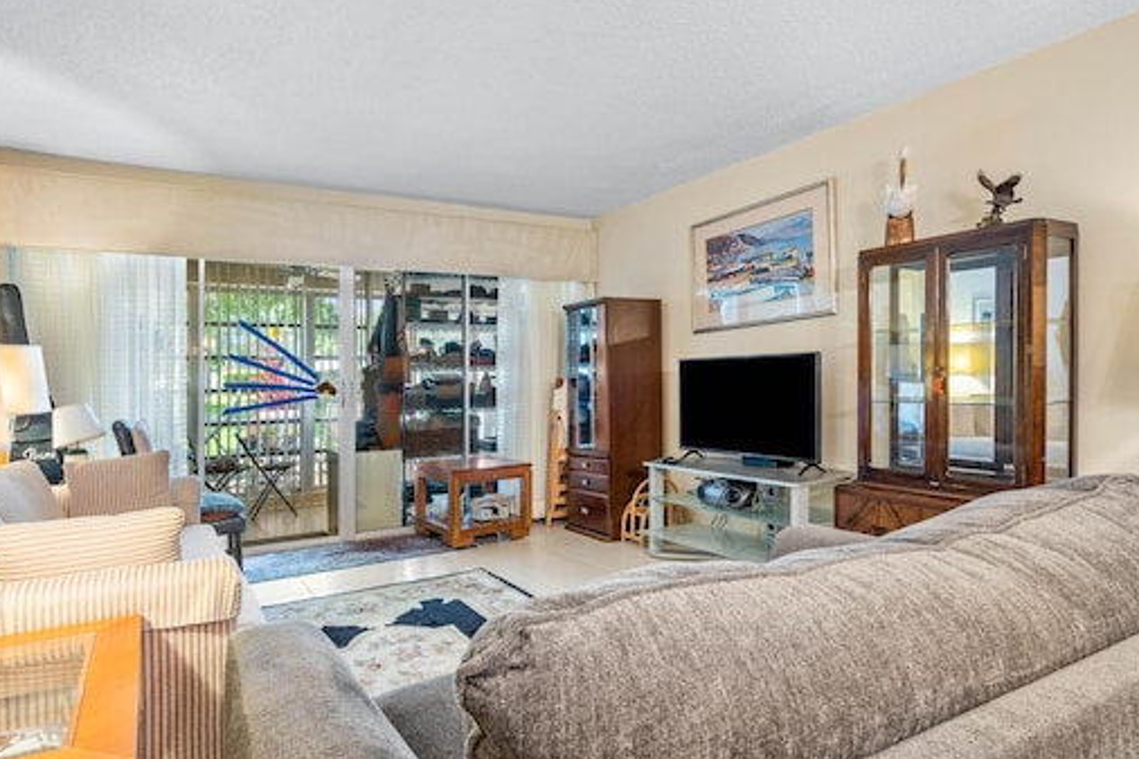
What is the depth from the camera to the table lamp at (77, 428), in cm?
319.3
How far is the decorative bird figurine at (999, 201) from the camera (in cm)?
262.5
